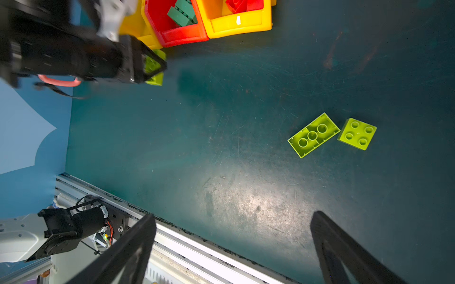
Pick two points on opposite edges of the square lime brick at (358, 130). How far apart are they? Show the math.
Physical size ~ 3.2 cm
Edges: (352, 145), (362, 122)
Apparent size = sqrt((362 - 352)**2 + (145 - 122)**2) = 25 px
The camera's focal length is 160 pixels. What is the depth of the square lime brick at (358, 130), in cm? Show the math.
Distance = focal length * physical size / apparent size = 160 * 3.2 / 25 = 20.5 cm
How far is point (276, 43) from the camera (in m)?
0.284
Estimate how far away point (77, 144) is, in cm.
53.6
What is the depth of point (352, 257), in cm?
6.5
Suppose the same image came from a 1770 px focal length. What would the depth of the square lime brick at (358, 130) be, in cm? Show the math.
Distance = focal length * physical size / apparent size = 1770 * 3.2 / 25 = 226.6 cm
